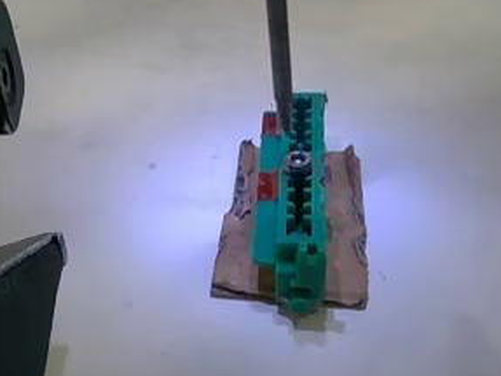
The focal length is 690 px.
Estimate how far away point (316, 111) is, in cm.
14.6
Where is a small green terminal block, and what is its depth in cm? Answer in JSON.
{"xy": [288, 242], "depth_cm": 11.6}
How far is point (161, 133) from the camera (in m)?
0.161
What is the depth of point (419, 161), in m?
0.151
